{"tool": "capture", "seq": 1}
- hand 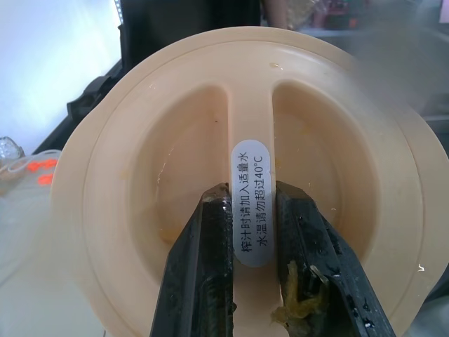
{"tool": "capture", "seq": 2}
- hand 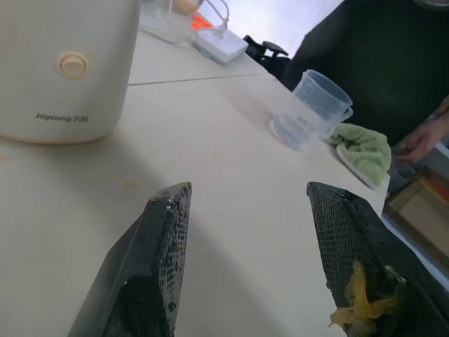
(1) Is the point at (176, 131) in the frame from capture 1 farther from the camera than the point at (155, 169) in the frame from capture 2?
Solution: Nope
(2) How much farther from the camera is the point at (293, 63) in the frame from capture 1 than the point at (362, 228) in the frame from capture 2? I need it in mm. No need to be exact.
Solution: 44 mm
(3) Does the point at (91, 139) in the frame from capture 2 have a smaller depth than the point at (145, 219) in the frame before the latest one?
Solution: Nope
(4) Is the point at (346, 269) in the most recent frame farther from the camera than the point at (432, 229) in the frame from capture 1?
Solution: Nope
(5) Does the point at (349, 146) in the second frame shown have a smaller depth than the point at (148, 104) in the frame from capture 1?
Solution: Nope
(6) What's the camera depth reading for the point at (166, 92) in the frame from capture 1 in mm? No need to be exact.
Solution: 107 mm
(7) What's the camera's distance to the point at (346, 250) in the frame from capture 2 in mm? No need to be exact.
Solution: 73 mm
